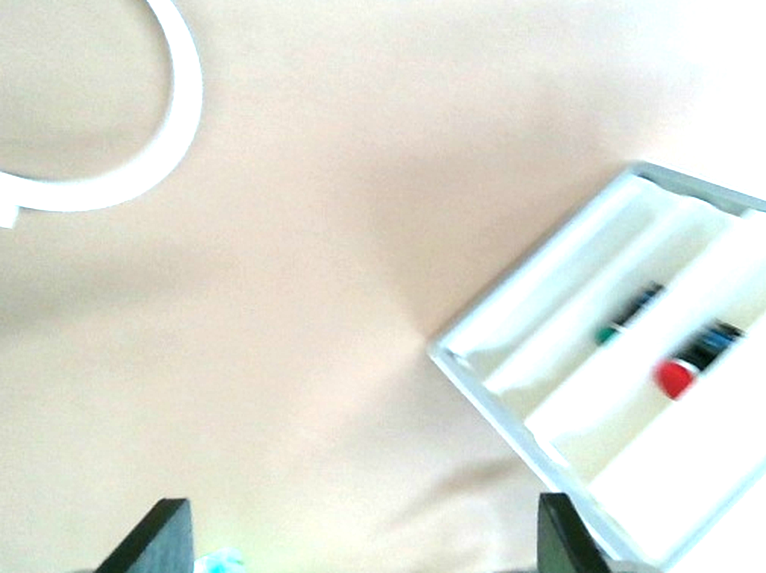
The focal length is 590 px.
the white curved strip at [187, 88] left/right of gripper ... left
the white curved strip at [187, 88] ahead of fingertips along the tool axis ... 222 mm
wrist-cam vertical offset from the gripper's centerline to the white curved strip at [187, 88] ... 169 mm up
